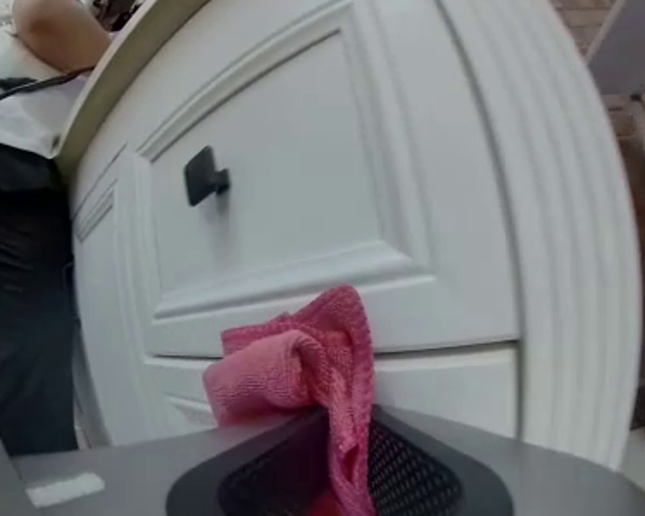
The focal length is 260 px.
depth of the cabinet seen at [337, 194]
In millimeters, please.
About 124mm.
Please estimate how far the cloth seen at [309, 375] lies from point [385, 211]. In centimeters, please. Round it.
Straight line: 8cm.
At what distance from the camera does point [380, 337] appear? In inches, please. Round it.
About 4in from the camera.
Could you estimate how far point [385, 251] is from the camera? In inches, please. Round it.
Around 4in.
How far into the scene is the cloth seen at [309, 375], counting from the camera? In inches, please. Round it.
Estimated at 4in.
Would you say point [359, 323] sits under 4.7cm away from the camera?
No.
